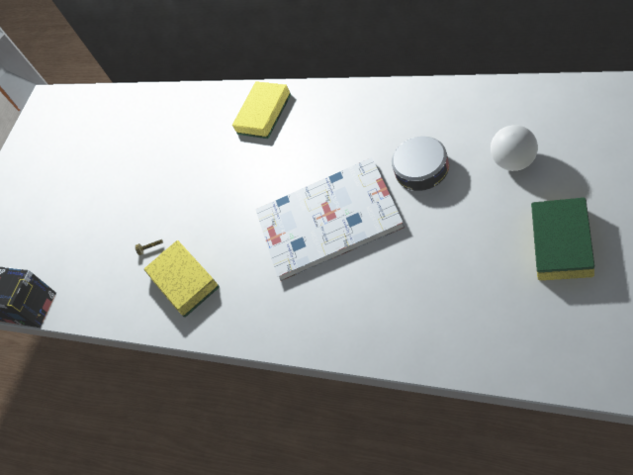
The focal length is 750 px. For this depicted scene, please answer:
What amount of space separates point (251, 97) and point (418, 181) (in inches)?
14.87

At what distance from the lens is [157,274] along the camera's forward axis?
118.5 centimetres

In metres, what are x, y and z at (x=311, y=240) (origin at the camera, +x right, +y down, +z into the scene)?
(-0.009, 0.005, 1.147)

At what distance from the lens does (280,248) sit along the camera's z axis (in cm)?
115.6

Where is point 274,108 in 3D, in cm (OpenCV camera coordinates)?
(-7.4, -22.6, 130.6)

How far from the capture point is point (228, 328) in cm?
112.5

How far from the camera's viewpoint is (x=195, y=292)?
114.5 cm

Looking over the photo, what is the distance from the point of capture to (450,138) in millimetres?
1193

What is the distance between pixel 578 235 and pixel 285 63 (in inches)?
33.03

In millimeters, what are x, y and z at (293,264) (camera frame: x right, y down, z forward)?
(-35, 41, 1134)

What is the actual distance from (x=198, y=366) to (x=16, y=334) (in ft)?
2.058

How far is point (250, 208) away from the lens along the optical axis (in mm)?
1236

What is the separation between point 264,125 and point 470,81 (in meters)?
0.352

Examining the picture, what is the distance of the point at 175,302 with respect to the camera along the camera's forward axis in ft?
3.759

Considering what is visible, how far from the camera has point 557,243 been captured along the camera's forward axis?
39.81 inches

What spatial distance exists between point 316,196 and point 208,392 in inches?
34.89

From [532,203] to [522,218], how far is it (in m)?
0.033

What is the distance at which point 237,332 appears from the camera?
1.117 m
